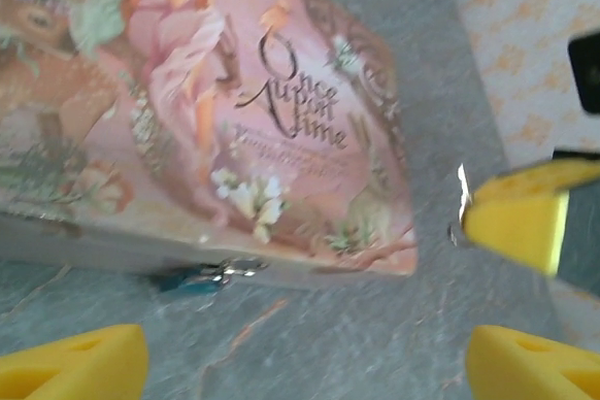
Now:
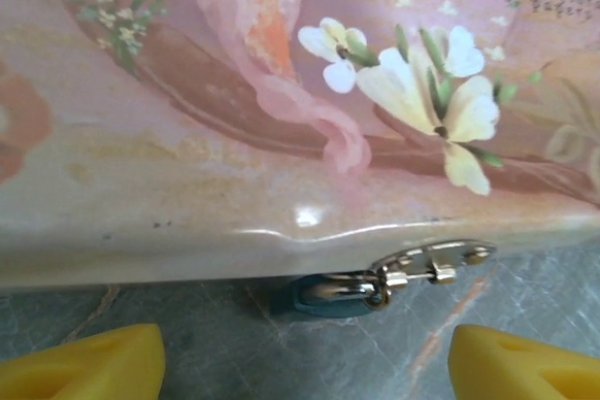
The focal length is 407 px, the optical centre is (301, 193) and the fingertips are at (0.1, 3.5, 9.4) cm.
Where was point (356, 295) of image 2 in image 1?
[211, 281]
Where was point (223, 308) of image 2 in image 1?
[129, 289]
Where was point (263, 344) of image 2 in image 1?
[148, 314]
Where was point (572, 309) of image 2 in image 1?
[332, 325]
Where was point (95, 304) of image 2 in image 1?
[54, 274]
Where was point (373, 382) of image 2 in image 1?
[208, 347]
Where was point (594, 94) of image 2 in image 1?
[324, 211]
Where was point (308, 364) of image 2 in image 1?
[173, 329]
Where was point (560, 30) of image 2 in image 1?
[318, 182]
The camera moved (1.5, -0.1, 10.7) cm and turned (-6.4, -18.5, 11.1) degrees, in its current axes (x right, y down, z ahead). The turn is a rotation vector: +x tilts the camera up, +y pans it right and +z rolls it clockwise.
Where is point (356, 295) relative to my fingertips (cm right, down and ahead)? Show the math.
In image 1: (211, 281)
Lens distortion: small
Without the rotation = (211, 281) rotated by (6.4, 18.5, -11.1) degrees = (357, 236)
Parallax in y = 236 − 295 = -59 px
Pixels from centre = 236 − 193 = 43 px
Depth = (focal length × move down − pixels from centre × move ahead) ÷ parallax = (407 × (-0.1) − 43 × 10.7) ÷ (-59) = (-40.7 − 460.1) ÷ (-59) = -500.8 ÷ (-59) = 8.5 cm
Right of the camera = (x − centre x) × depth ÷ focal length = (356 − 301) × 8.5 ÷ 407 = 1.1 cm
Down from the camera = (y − centre y) × depth ÷ focal length = (295 − 193) × 8.5 ÷ 407 = 2.1 cm
Offset = (right, down, depth) − fingertips = (1.1, 2.1, 8.5) − (0.1, 3.5, 9.4) = (1.0, -1.4, -0.9) cm
Would the fingertips close on that exact spot? maybe
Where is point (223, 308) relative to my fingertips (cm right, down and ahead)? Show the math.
In image 1: (129, 289)
Lens distortion: small
Without the rotation = (129, 289) rotated by (6.4, 18.5, -11.1) degrees = (286, 253)
Parallax in x = 286 − 223 = 63 px
Pixels from centre = 286 − 301 = -15 px
Depth = (focal length × move right − pixels from centre × move ahead) ÷ parallax = (407 × 1.5 − (-15) × 10.7) ÷ 63 = (610.5 − (-160.5)) ÷ 63 = 771 ÷ 63 = 12.2 cm
Right of the camera = (x − centre x) × depth ÷ focal length = (223 − 301) × 12.2 ÷ 407 = -2.3 cm
Down from the camera = (y − centre y) × depth ÷ focal length = (308 − 193) × 12.2 ÷ 407 = 3.4 cm
Offset = (right, down, depth) − fingertips = (-2.3, 3.4, 12.2) − (0.1, 3.5, 9.4) = (-2.4, -0.1, 2.8) cm
Would the fingertips close on that exact spot? no
